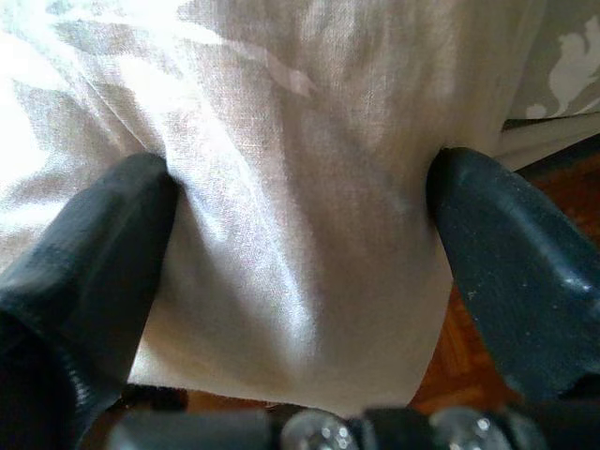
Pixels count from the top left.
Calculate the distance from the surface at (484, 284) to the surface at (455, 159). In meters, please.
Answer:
~0.027 m.
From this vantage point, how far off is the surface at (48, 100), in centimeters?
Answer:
~8.5 cm.
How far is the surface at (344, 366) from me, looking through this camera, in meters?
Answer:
~0.095 m.
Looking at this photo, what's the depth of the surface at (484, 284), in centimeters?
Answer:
~7.4 cm.
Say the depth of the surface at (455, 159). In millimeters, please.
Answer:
~81 mm.
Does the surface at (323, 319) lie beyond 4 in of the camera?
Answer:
No.
